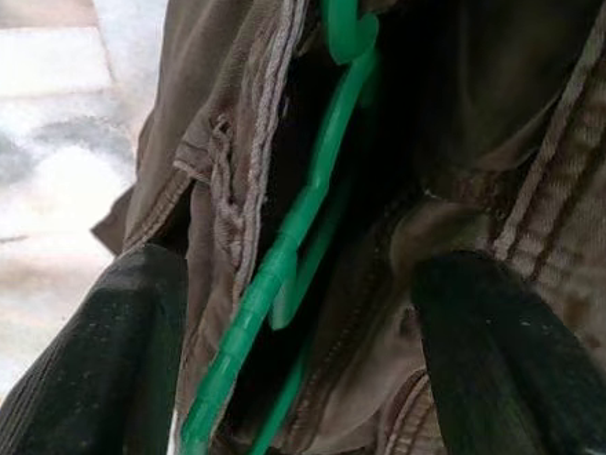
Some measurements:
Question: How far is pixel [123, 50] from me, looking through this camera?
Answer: Approximately 86.2 cm.

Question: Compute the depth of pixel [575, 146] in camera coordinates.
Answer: Approximately 9.4 cm.

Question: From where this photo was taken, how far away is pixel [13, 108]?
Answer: Approximately 79.2 cm.

